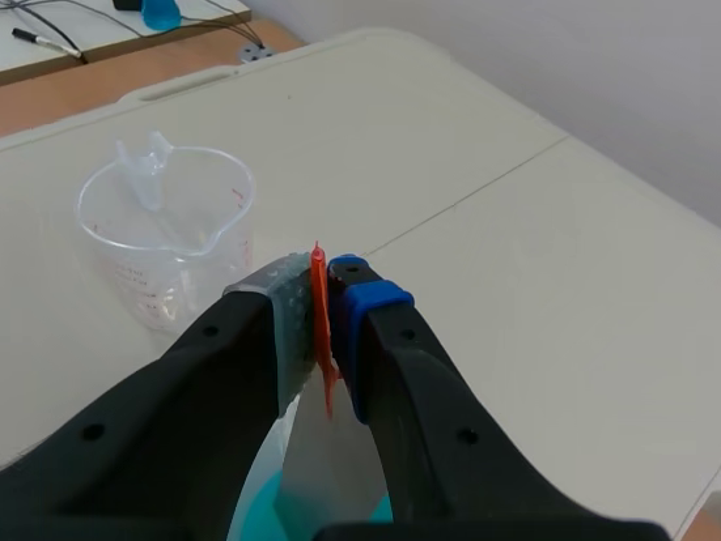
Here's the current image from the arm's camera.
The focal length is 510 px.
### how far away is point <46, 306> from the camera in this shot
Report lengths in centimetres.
Maybe 33.2 cm.

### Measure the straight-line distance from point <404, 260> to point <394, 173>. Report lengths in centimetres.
Best guess: 10.0 cm.

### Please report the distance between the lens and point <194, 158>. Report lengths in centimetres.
Somewhere near 31.4 cm.

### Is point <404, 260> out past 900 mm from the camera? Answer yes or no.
no

